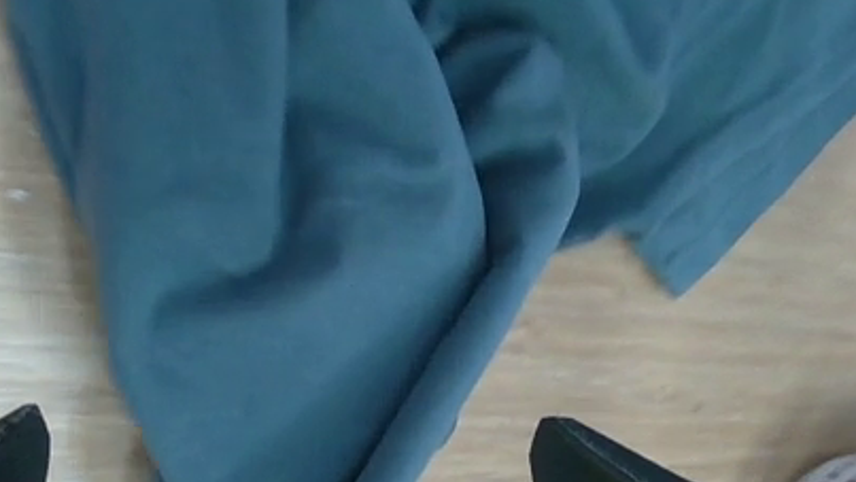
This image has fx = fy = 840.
Q1. right shift needed to reach the cloth located at 351,64?
Options: Yes | No
A1. Yes

